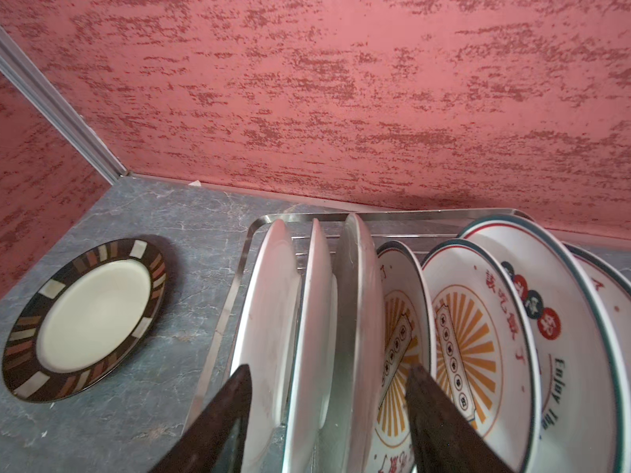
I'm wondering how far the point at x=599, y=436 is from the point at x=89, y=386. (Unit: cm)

45.9 centimetres

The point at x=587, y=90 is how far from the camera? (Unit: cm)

The point at x=587, y=90 sits about 24.5 centimetres away.

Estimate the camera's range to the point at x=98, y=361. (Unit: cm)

Somewhere near 35.9 centimetres.

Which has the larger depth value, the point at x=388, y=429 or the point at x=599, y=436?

The more distant is the point at x=388, y=429.

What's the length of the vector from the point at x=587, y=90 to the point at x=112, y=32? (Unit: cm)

About 57.3 centimetres apart.

